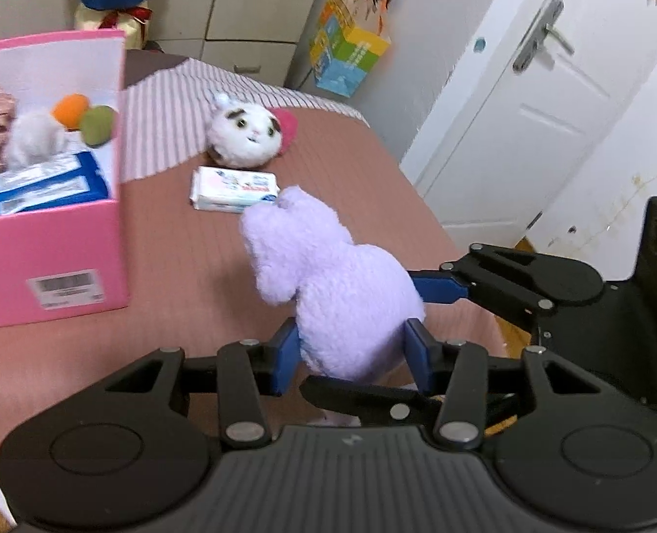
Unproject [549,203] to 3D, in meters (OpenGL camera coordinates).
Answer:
(0.970, 0.266, -1.377)

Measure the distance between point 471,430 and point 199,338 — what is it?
0.23 metres

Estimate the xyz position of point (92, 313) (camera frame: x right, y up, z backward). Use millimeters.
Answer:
(-174, -37, -226)

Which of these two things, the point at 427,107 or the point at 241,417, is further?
the point at 427,107

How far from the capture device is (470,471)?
0.05 meters

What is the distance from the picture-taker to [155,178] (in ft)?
1.08

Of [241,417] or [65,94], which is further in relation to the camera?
[65,94]

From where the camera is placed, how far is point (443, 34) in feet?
2.10

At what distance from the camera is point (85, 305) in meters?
0.21

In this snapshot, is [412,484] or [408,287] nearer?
[412,484]

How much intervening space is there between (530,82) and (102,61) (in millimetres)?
918

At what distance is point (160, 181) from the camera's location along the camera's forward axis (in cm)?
32.8

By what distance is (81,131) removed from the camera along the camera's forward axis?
30.4cm

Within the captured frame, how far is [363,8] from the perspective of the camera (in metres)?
0.74

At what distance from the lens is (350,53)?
757mm

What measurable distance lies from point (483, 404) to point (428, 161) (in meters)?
0.88

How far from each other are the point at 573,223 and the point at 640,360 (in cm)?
154.2

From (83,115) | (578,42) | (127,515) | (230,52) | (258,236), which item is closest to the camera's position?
(127,515)

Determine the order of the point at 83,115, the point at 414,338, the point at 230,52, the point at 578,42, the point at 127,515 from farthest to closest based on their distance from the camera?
1. the point at 230,52
2. the point at 578,42
3. the point at 83,115
4. the point at 414,338
5. the point at 127,515

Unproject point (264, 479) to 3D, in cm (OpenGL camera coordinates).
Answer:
(-1.0, -3.3, -4.8)

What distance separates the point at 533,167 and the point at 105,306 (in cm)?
126.3

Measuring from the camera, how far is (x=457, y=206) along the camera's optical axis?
109.9 cm

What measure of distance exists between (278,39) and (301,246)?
3.841 ft
